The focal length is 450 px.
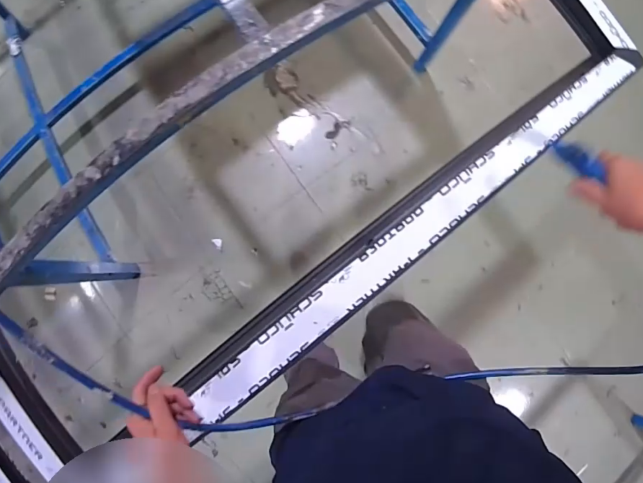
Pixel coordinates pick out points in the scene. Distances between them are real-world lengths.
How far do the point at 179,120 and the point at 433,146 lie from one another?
1.063m

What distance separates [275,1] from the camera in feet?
5.078

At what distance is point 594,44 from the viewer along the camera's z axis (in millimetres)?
699

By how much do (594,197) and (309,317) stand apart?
15.58 inches

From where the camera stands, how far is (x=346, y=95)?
59.35 inches

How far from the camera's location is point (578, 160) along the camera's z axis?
434 mm

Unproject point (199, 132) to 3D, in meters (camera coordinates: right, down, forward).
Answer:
(-0.427, -0.360, 1.447)

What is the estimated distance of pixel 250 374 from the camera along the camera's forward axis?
595mm

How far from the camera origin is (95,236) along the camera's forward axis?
1246 mm

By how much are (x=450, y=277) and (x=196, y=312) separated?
0.855 metres

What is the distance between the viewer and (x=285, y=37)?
677 mm

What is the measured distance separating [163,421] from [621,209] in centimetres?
55.1

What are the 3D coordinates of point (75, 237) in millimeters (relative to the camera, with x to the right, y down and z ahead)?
(-807, -4, 1282)

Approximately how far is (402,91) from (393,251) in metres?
1.064

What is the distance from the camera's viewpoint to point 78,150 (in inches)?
53.88

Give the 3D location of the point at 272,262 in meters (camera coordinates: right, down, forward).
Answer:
(-0.162, 0.068, 1.452)

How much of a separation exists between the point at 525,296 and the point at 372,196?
2.187 ft

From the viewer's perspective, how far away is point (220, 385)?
1.948 feet
